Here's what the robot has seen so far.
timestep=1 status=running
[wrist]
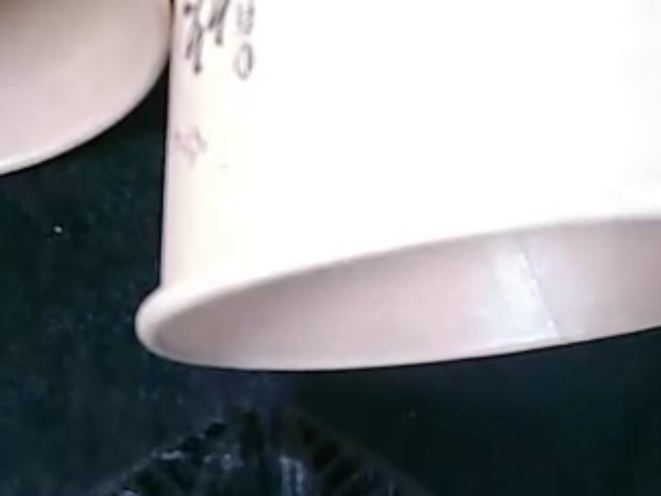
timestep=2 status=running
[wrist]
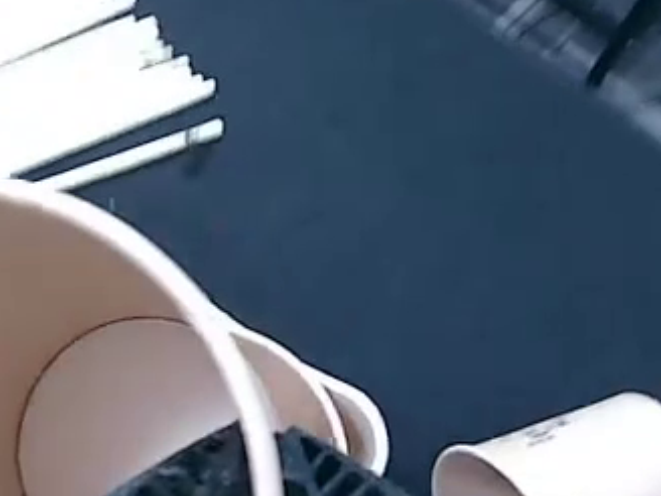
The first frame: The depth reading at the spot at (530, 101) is 80mm.
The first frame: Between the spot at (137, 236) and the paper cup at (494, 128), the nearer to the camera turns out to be the paper cup at (494, 128).
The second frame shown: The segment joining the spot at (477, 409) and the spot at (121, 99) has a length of 219mm.
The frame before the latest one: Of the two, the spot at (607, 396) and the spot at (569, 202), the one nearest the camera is the spot at (569, 202).
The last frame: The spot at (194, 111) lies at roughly 440mm from the camera.
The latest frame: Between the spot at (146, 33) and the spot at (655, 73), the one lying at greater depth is the spot at (655, 73).
